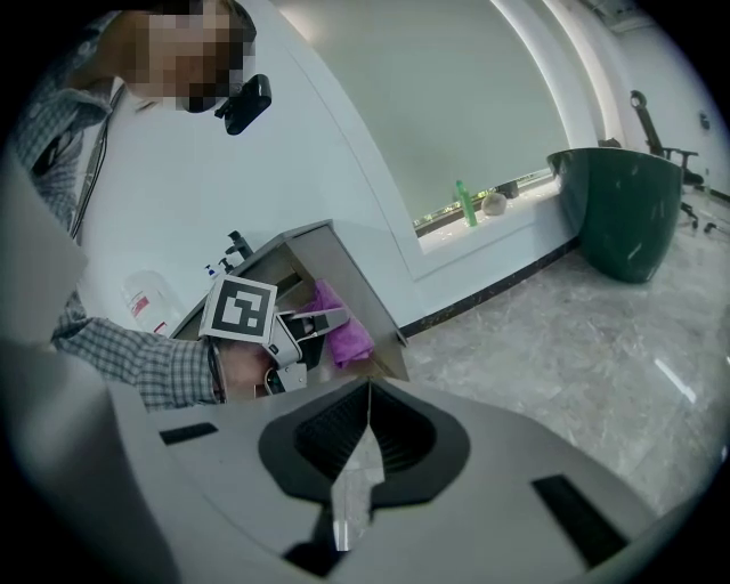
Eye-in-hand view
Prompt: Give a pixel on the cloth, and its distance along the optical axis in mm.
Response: 346,331, 265 mm

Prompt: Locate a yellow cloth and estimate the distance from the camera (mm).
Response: I can't tell, because I don't see any yellow cloth.

